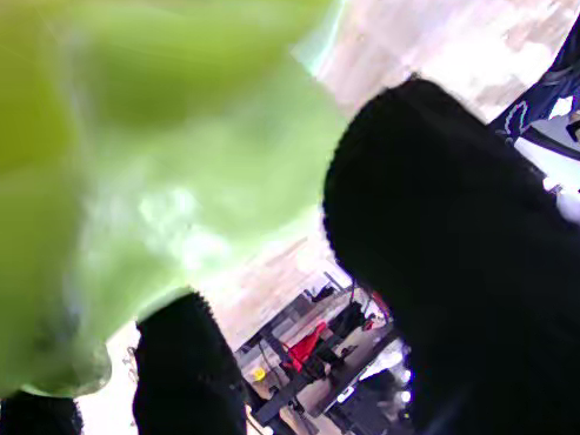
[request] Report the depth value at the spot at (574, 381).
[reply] about 6.3 cm
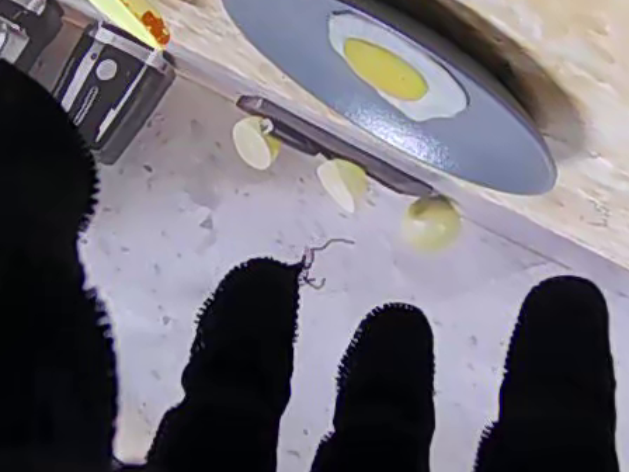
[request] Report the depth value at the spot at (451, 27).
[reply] about 30.5 cm
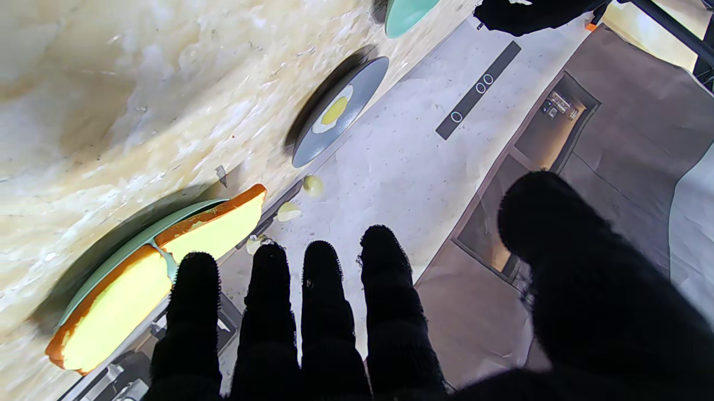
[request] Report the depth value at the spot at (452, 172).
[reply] about 72.3 cm
